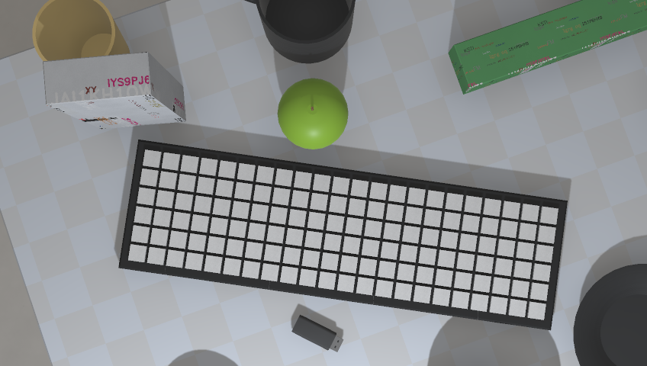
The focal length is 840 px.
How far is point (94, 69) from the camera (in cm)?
68.3
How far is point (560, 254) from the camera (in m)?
0.834
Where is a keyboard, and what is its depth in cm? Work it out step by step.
Location: (343, 234)
Opposite edges: (128, 204), (558, 265)
Apparent size = sqrt((558 - 128)**2 + (265 - 204)**2) = 434 px
Real size ~ 43.2 cm
Depth = focal length * real size / apparent size = 840 * 43.2 / 434 = 83.6 cm
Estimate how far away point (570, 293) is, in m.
0.845
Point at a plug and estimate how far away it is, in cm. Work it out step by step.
Location: (317, 334)
Opposite edges: (296, 323), (340, 345)
Apparent size = sqrt((340 - 296)**2 + (345 - 323)**2) = 49 px
Real size ~ 4.9 cm
Depth = focal length * real size / apparent size = 840 * 4.9 / 49 = 84.0 cm
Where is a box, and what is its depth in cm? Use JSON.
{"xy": [114, 90], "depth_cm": 68.2}
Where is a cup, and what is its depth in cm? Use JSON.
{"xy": [76, 30], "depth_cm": 82.5}
